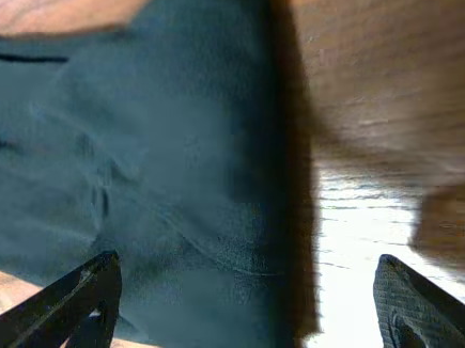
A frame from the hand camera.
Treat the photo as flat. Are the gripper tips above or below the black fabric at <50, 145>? Below.
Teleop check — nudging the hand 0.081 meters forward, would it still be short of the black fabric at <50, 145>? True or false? True.
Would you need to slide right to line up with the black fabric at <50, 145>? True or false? False.
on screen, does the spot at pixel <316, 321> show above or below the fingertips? Below.
